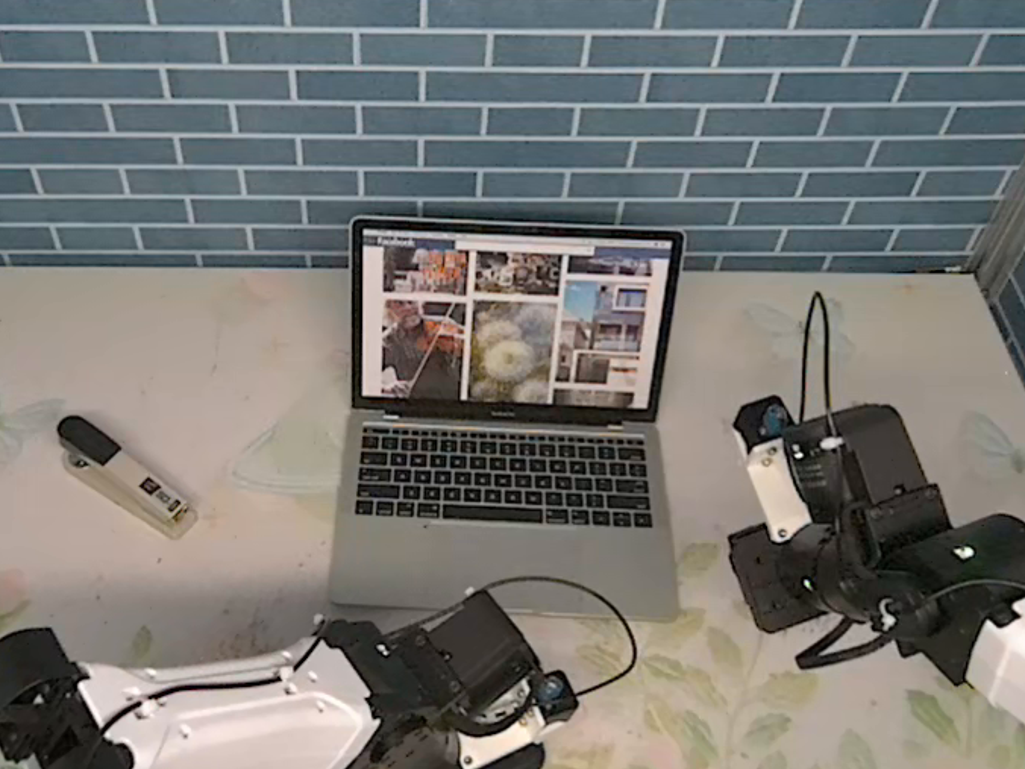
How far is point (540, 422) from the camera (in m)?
1.095
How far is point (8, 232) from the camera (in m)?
1.225
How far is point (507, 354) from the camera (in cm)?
106.2
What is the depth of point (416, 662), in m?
0.697
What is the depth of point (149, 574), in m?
1.003
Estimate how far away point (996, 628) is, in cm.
54.0
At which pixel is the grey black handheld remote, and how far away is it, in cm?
(90, 452), 102.3 cm
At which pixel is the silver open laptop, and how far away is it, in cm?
(560, 332), 104.7 cm
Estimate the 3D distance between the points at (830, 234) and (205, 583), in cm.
76.9
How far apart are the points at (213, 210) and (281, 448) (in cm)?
28.3
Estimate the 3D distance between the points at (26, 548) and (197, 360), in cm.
25.8
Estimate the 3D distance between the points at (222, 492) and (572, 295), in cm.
37.6
